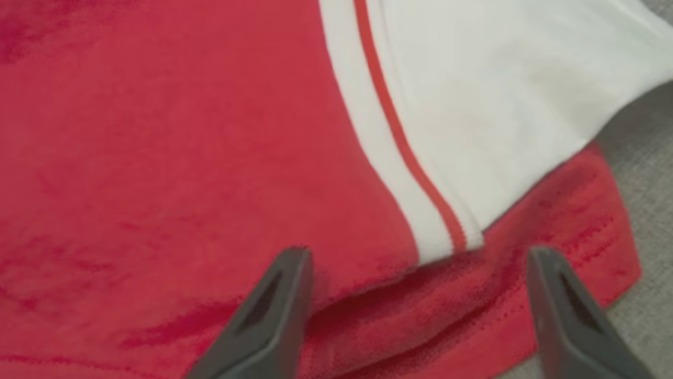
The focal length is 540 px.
What's the distance to the bunched red hem at x=457, y=327 from the camera position, in centimetres? Leave out the unit.
13.3
Not the pixel distance, the real one: how far is the surface at x=253, y=97 from the bunched red hem at x=457, y=327, in centimetres? Leave out the unit.
8.1
How far away from the viewer does the surface at x=267, y=189 sit, in centimetres? Leave out the unit.
13.4
What is the distance between the camera and the surface at x=574, y=254, in centimetres? Leave out the unit.
13.6
Give me the depth of the surface at x=253, y=97. Use centimetres. Leave out the unit.
14.8
Estimate depth: the surface at x=324, y=9. Use centimetres. Leave out the unit.
16.0
Let me know whether the surface at x=156, y=323 is farther from the camera than 20 centimeters. Write 1 for yes and 0 for no.
0
